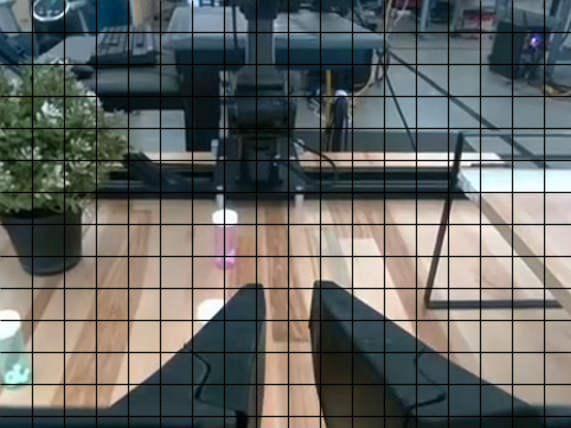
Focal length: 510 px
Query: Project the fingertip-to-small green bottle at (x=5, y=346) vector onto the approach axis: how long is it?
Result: 0.236 metres or so.
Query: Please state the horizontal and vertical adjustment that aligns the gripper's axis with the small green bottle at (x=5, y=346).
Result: 0.192 metres left and 0.173 metres down, roughly.
